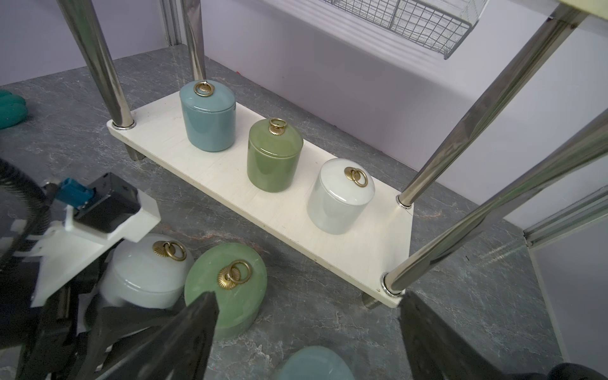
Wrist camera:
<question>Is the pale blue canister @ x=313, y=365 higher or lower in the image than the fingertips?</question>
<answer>lower</answer>
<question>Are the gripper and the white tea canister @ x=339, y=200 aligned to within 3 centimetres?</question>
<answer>nope</answer>
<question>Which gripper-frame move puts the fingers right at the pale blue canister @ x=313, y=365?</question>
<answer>right 0.6 centimetres, down 14.7 centimetres, forward 4.8 centimetres</answer>
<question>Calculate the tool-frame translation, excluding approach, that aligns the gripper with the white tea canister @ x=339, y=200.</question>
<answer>right 3.9 centimetres, down 4.2 centimetres</answer>
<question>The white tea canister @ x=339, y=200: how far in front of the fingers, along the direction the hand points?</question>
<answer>15.9 centimetres</answer>
